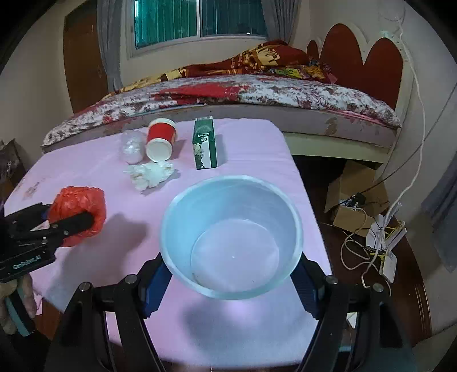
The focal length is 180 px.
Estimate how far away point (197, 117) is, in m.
0.55
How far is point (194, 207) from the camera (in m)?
0.12
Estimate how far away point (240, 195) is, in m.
0.13
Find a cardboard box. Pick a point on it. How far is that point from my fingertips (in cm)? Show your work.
Where the fingertips would meet: pixel (231, 245), depth ≈ 12.9 cm
Cardboard box: pixel (203, 141), depth ≈ 26.4 cm
Ahead = object depth - fingertip depth = 26.4 - 12.9 = 13.5 cm
Right of the fingertips ≈ -4.3 cm
Down from the fingertips ≈ -12.4 cm
Straight-line distance = sqrt(ahead^2 + right^2 + down^2) = sqrt(13.5^2 + (-4.3)^2 + (-12.4)^2) = 18.8 cm
